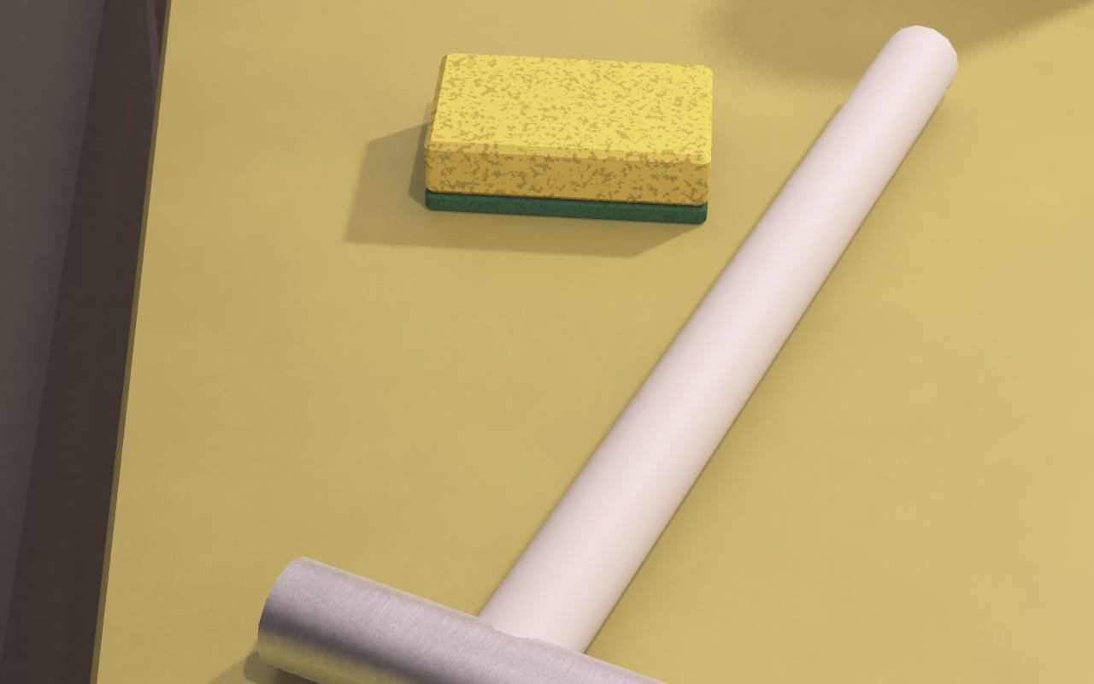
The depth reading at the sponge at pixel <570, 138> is 687 mm.
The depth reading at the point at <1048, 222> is 699 mm.
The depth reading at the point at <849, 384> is 635 mm.
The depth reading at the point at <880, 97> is 706 mm.
